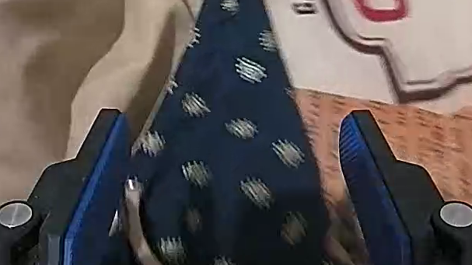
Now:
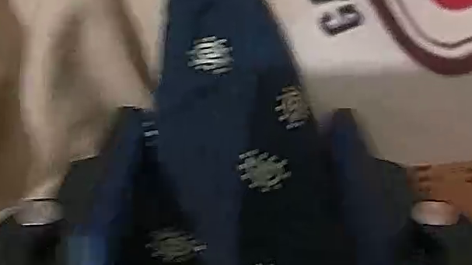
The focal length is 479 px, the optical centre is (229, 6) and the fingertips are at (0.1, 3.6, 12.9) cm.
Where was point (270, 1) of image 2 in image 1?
out of view
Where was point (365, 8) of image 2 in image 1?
[318, 6]
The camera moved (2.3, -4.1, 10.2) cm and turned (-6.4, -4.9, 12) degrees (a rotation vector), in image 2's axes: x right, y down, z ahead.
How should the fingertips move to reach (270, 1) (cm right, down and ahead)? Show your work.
In image 1: out of view, so can't triangulate
Depth by eye ≈ 14.3 cm
Right of the camera = (x - centre x) * depth / focal length = (270 - 229) * 14.3 / 479 = 1.2 cm
Down from the camera = (y - centre y) * depth / focal length = (1 - 6) * 14.3 / 479 = -0.1 cm
Offset = (right, down, depth) - fingertips = (1.2, -0.1, 14.3) - (0.1, 3.6, 12.9) = (1.1, -3.7, 1.4) cm
Would the fingertips close on that exact spot? no
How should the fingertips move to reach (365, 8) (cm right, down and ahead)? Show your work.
In image 1: (318, 6)
Lens distortion: small
Corrected for the turn = (318, 6) rotated by (6.4, 4.9, -12) degrees = (354, -71)
Disparity in y = -71 - 8 = -79 px
Pixels from centre = -71 - 6 = -77 px
Depth = (focal length * move down - pixels from centre * move ahead) / disparity = (479 * (-4.1) - (-77) * 10.2) / (-79) = (-1963.9 - (-785.4)) / (-79) = -1178.5 / (-79) = 14.9 cm
Right of the camera = (x - centre x) * depth / focal length = (365 - 229) * 14.9 / 479 = 4.2 cm
Down from the camera = (y - centre y) * depth / focal length = (8 - 6) * 14.9 / 479 = 0.1 cm
Offset = (right, down, depth) - fingertips = (4.2, 0.1, 14.9) - (0.1, 3.6, 12.9) = (4.1, -3.5, 2.0) cm
Would the fingertips close on that exact spot? no
